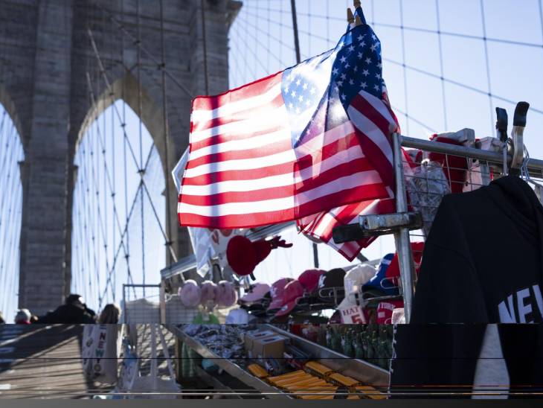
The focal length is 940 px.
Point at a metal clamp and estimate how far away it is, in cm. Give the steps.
Pixel: (377, 225)
Opposite edges: (333, 234), (422, 217)
Size in pixels = sqrt((422 - 333)**2 + (234 - 217)**2) = 91 px
Real size ~ 23.9 cm
Depth = focal length * real size / size in pixels = 940 * 23.9 / 91 = 246.9 cm
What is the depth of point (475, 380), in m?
1.724
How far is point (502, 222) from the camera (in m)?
2.576
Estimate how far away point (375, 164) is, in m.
3.534
